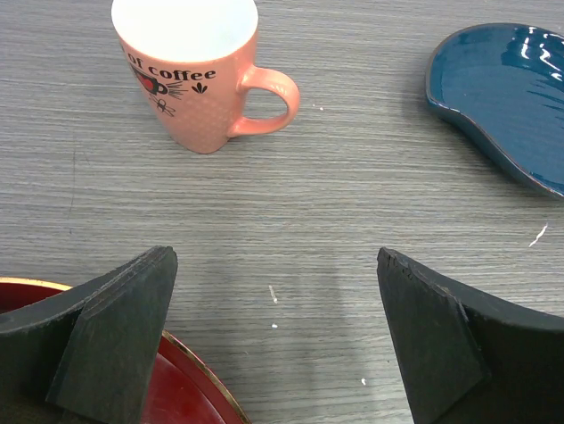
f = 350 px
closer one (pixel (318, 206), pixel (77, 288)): pixel (77, 288)
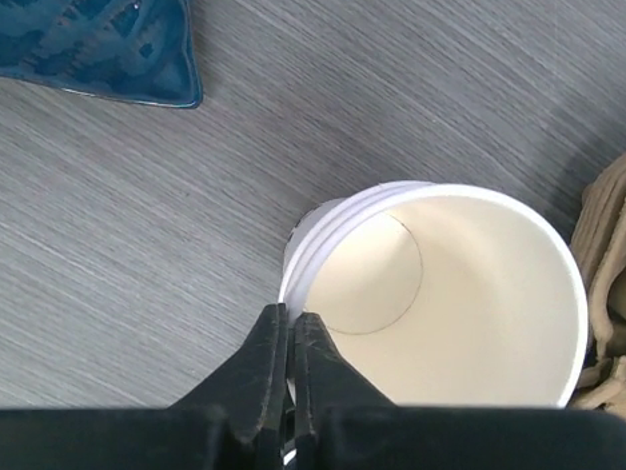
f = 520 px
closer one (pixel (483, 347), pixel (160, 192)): pixel (483, 347)
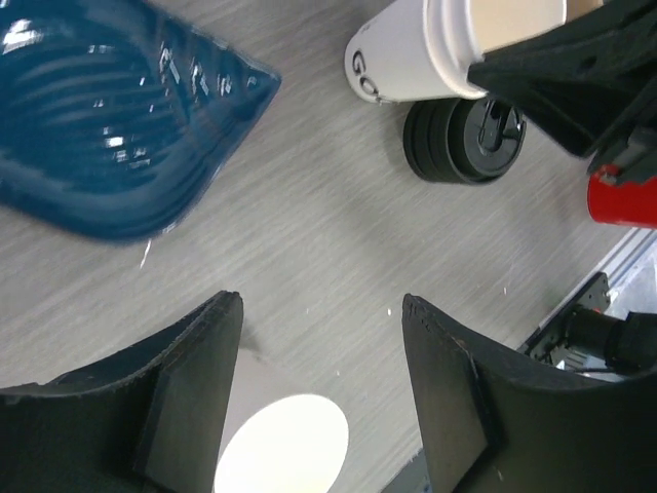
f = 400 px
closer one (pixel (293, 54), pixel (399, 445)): pixel (293, 54)
